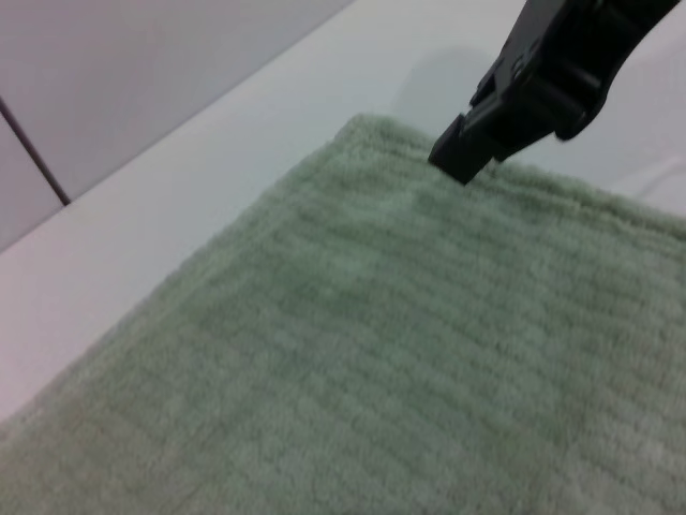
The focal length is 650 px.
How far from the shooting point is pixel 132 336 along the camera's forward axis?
0.914 ft

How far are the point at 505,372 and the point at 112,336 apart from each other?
0.163m

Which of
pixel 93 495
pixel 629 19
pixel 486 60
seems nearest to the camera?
pixel 629 19

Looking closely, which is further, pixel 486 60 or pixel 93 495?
pixel 486 60

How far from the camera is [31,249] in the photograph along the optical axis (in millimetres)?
337

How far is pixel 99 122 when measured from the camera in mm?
351

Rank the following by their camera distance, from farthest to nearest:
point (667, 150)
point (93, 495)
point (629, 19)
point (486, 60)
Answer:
point (486, 60)
point (667, 150)
point (93, 495)
point (629, 19)

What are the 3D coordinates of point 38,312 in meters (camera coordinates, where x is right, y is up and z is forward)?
(-0.137, -0.024, 0.304)

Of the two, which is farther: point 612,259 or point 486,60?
point 486,60

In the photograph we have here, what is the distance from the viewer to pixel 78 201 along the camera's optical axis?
357mm

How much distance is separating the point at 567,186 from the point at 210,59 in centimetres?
21.5

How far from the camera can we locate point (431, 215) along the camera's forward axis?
0.294 m

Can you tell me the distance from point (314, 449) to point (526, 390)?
0.078 m

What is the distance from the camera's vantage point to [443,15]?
1.361 feet

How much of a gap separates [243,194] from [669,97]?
8.52 inches

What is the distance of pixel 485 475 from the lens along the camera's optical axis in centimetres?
21.5

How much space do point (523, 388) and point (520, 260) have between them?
0.059 metres

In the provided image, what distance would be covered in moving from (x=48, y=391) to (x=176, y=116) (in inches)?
7.10

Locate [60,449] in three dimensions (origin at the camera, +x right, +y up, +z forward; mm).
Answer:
(-102, -70, 246)

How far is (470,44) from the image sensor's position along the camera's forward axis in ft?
1.271

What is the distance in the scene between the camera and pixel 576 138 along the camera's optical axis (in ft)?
1.040

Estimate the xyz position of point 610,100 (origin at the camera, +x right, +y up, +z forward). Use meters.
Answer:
(0.138, 0.081, 0.332)
